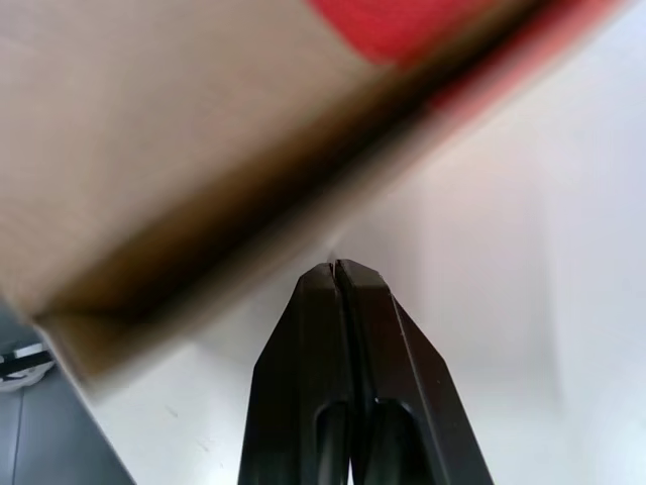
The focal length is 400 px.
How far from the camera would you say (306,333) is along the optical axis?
0.066 metres

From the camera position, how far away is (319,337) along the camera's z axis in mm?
65

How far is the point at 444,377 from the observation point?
0.063m

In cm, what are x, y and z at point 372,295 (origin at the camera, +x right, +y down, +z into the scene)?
(1.1, 1.1, 7.4)

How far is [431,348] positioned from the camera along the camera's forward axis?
68mm

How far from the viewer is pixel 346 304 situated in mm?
74

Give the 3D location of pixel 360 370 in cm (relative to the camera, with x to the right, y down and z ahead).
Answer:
(0.7, 2.1, 6.2)

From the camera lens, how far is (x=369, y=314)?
2.73 inches

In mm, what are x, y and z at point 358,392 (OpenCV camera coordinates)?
(7, 24, 61)

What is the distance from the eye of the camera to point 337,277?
0.274ft

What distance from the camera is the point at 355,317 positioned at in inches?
2.73

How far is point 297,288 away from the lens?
0.259 feet
